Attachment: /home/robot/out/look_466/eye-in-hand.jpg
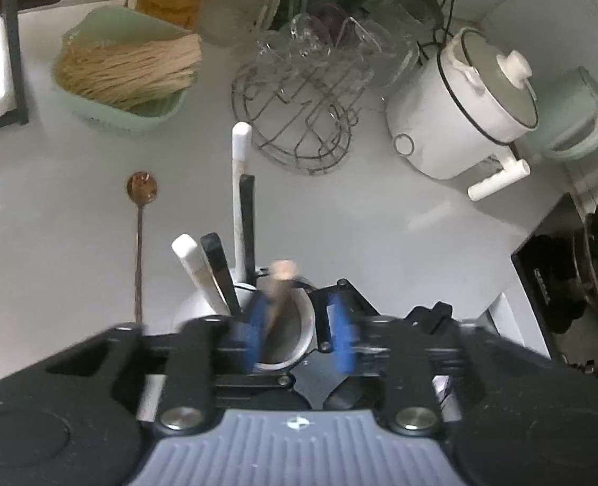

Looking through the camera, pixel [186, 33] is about 37.8 centimeters away.
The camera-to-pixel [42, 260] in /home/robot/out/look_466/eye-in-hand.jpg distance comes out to 30.6 centimeters.
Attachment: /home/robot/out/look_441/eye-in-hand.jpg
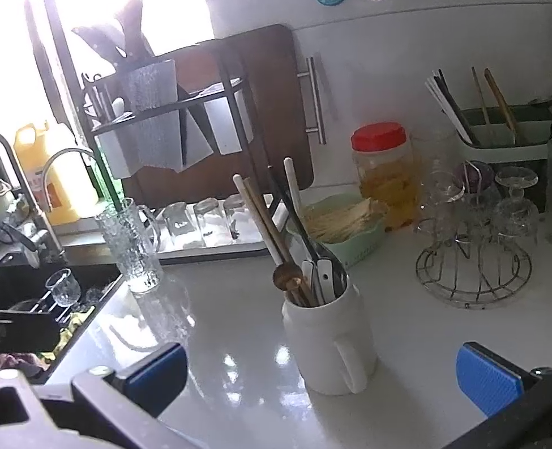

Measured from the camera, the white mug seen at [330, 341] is 39.3 centimeters away.
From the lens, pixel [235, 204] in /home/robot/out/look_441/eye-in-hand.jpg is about 75.3 centimeters away.
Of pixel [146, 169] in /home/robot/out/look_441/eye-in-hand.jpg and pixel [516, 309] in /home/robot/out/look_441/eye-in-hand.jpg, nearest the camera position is pixel [516, 309] in /home/robot/out/look_441/eye-in-hand.jpg.
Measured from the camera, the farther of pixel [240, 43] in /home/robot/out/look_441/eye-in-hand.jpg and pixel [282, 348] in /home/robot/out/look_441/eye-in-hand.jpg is pixel [240, 43] in /home/robot/out/look_441/eye-in-hand.jpg.
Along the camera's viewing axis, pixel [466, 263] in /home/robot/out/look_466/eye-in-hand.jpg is 58.1 centimeters out.
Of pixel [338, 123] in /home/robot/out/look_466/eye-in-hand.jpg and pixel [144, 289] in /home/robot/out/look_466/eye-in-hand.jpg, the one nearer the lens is pixel [144, 289] in /home/robot/out/look_466/eye-in-hand.jpg.
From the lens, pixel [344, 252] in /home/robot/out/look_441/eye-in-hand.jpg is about 60.6 centimeters away.
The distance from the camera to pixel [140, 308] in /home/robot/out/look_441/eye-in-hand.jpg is 70.0 centimeters.
